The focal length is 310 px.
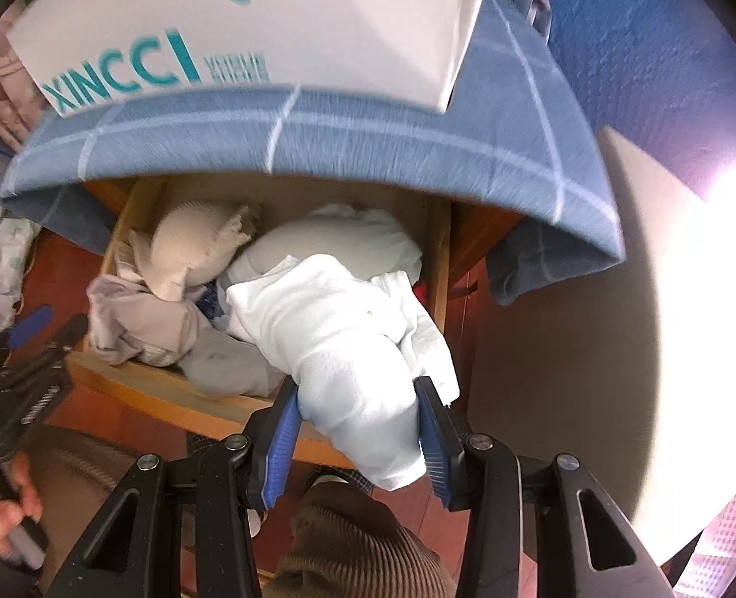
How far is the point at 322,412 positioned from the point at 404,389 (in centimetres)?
2.9

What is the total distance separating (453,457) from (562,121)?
173 mm

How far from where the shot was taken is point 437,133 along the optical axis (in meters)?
0.110

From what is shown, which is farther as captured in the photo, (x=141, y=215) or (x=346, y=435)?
(x=141, y=215)

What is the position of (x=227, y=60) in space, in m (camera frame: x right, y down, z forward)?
(-0.064, -0.112, 0.100)

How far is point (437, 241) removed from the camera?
0.280 m

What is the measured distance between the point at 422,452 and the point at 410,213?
29.9cm

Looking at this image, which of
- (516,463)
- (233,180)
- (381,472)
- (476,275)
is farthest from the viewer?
(476,275)

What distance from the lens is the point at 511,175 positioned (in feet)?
0.356

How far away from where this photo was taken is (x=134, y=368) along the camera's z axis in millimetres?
221

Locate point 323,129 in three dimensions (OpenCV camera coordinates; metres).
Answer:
(-0.017, -0.068, 0.109)

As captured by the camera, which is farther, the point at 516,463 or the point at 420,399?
the point at 420,399

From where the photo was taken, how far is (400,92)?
0.369ft

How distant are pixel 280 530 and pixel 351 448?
566 millimetres

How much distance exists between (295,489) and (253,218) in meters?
0.481

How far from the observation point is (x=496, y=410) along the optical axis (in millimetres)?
362

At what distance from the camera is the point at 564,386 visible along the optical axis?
23.5 cm

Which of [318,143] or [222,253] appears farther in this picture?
[222,253]

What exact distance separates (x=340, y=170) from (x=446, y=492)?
0.380 ft

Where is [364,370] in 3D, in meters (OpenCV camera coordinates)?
(-0.001, 0.024, 0.099)

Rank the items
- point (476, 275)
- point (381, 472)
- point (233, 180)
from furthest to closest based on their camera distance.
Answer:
point (476, 275)
point (233, 180)
point (381, 472)

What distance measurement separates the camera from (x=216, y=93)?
11.3 centimetres

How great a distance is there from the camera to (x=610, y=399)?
6.79 inches
